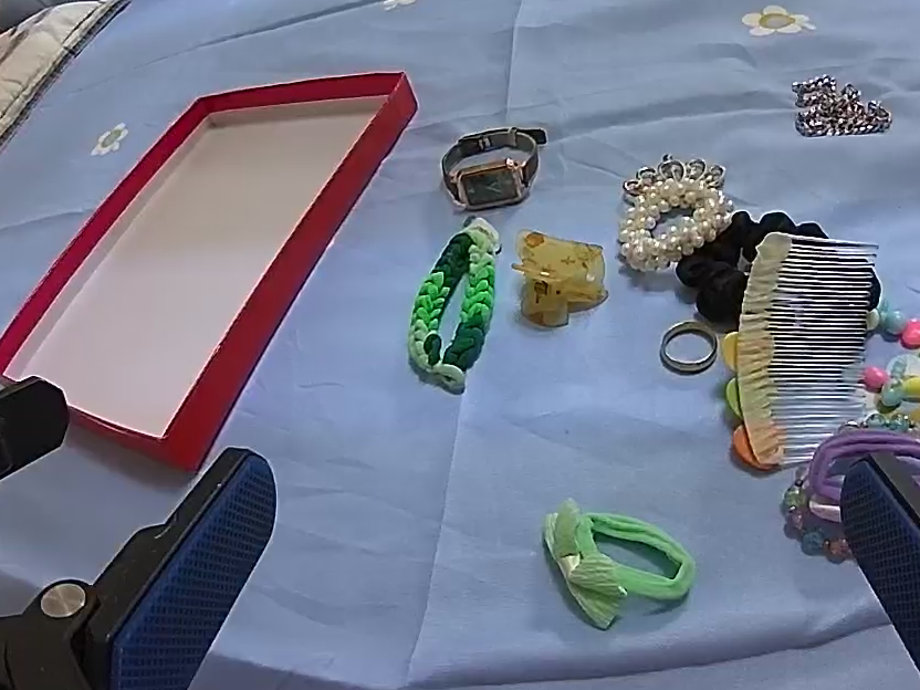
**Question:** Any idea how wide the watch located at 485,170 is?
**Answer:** about 5.3 centimetres

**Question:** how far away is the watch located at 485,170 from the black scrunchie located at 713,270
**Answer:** about 13.9 centimetres

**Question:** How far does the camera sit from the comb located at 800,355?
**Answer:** about 24.2 centimetres

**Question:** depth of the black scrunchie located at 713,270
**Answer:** about 28.3 centimetres

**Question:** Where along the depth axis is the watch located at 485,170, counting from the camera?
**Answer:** about 36.0 centimetres

